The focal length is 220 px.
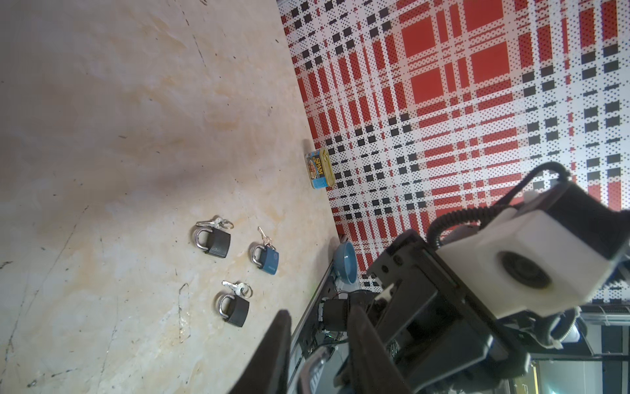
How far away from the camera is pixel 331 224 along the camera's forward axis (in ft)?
2.29

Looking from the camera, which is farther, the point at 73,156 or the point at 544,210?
the point at 73,156

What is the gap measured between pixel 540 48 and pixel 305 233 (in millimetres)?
665

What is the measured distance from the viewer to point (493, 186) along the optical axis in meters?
0.61

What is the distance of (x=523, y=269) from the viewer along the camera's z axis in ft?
0.33

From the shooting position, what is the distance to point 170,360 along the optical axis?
0.759 feet

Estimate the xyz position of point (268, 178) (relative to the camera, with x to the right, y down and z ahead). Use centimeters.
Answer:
(-10.1, -3.1, 43.9)

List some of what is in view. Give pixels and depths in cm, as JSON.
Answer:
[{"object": "Spam can", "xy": [320, 168], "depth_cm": 59.2}, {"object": "blue bowl", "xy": [346, 261], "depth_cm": 66.9}]

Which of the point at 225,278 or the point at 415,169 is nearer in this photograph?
the point at 225,278

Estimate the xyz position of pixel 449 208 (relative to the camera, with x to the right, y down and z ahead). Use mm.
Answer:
(385, 39, 660)

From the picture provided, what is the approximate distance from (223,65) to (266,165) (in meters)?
0.17

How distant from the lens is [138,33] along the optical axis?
25.8 centimetres

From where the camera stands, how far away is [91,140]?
0.669 feet

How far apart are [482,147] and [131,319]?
75.4cm

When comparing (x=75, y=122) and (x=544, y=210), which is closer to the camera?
(x=544, y=210)

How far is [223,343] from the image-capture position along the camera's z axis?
29.0 cm

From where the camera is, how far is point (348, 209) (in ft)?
2.53

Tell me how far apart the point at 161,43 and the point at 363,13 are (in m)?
0.53
